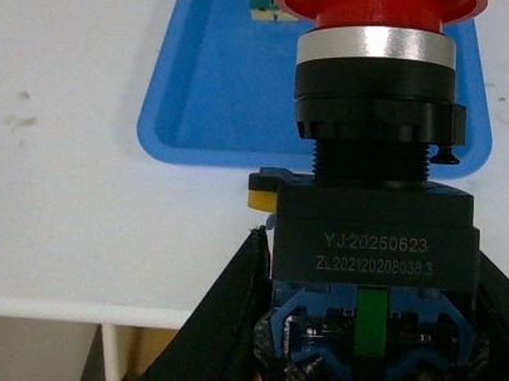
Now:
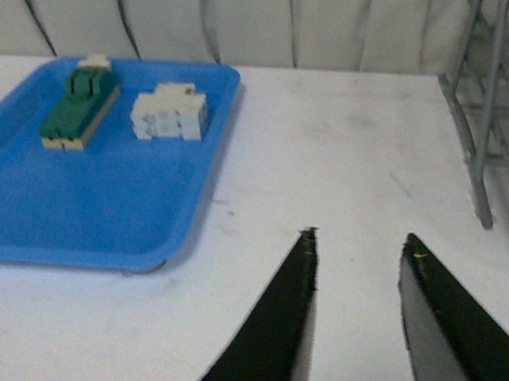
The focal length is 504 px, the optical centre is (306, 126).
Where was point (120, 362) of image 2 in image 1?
[131, 262]
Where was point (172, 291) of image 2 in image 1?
[179, 184]
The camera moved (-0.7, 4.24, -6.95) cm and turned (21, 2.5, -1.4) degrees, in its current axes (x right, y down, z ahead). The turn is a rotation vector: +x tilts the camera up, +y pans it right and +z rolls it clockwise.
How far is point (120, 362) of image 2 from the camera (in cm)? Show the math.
In image 1: (131, 262)
Lens distortion: small
Without the rotation = (131, 262) rotated by (-21, -2.5, 1.4) degrees = (62, 493)
Disparity in y = 493 - 362 = 131 px
Pixels from centre = 493 - 126 = 367 px
Depth = (focal length × move down - pixels from centre × move ahead) / disparity = (504 × 4.24 - 367 × (-6.95)) / 131 = (2136.96 - (-2550.65)) / 131 = 4687.61 / 131 = 35.8 cm
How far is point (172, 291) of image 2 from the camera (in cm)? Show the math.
In image 1: (179, 184)
Lens distortion: small
Without the rotation = (179, 184) rotated by (-21, -2.5, 1.4) degrees = (134, 387)
Disparity in y = 387 - 291 = 96 px
Pixels from centre = 387 - 126 = 261 px
Depth = (focal length × move down - pixels from centre × move ahead) / disparity = (504 × 4.24 - 261 × (-6.95)) / 96 = (2136.96 - (-1813.95)) / 96 = 3950.91 / 96 = 41.2 cm
